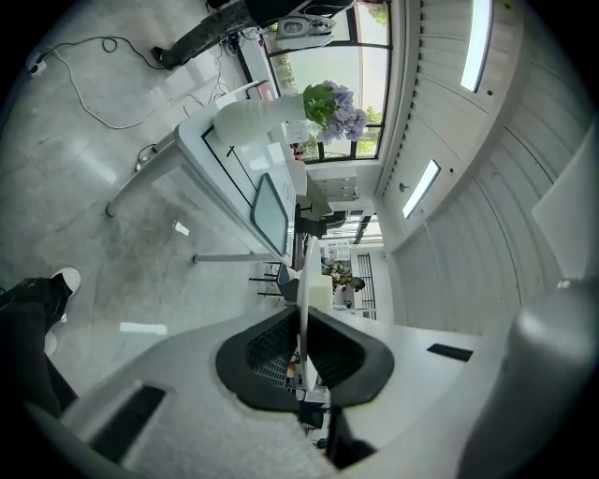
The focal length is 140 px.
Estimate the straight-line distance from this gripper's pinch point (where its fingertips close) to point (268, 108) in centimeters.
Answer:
34.5

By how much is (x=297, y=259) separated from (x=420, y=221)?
2.853 m

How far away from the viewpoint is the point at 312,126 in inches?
88.52

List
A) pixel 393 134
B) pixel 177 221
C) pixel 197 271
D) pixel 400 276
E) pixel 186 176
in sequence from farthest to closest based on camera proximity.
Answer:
pixel 400 276
pixel 393 134
pixel 197 271
pixel 177 221
pixel 186 176

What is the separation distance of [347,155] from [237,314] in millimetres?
4179

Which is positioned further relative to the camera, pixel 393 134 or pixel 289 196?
pixel 393 134

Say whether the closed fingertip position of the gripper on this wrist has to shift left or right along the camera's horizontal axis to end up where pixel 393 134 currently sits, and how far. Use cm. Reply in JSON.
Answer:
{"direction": "right", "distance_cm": 207.8}

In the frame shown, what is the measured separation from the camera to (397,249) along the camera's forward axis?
10.169 feet

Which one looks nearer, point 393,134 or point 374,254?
point 393,134

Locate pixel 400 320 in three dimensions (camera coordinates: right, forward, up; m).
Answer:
(2.465, 2.719, -2.048)

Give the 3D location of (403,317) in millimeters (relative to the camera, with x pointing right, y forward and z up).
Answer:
(2548, 2697, -1973)

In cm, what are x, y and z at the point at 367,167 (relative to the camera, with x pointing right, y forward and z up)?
(184.1, 338.1, 186.5)

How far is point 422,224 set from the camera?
200.9cm

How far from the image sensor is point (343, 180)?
10.690 feet

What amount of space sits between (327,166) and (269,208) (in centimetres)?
349.9

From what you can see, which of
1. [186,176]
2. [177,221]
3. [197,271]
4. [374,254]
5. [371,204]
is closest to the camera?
[186,176]

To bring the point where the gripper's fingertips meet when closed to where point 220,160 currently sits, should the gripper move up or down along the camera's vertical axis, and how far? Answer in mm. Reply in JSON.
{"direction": "up", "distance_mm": 235}

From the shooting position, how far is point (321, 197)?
363.4 cm

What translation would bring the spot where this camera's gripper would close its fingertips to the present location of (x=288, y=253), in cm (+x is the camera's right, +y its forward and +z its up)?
(-6.9, 71.8, -4.3)

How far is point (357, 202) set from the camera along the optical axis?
4635 mm

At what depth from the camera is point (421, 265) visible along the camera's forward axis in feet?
7.537

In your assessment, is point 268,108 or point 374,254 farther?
point 374,254

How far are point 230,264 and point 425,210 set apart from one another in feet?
10.701

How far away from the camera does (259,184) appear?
0.482 m

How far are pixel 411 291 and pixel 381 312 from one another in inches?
191.86

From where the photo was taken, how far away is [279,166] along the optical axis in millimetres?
734

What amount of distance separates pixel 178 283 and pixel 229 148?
3.370 ft
